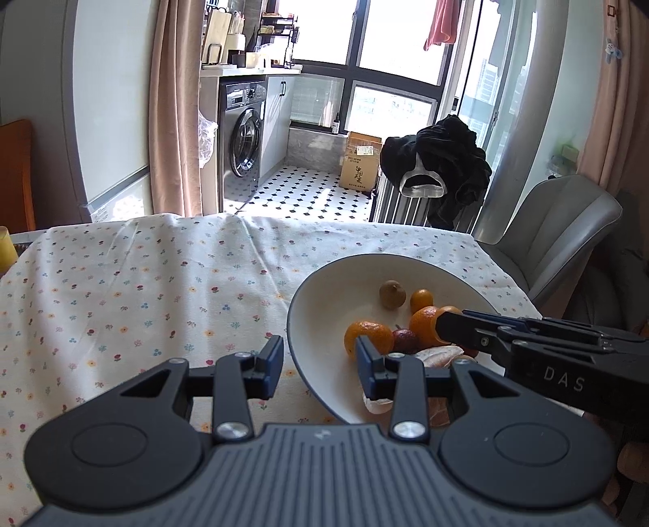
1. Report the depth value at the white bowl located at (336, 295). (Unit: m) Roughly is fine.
approximately 0.27 metres
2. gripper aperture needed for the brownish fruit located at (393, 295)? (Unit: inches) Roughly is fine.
approximately 1 inch
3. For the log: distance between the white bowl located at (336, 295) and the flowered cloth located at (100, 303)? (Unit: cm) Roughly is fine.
approximately 24 centimetres
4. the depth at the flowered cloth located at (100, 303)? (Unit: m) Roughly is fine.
approximately 0.24 metres
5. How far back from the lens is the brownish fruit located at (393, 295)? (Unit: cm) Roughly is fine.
approximately 28 centimetres
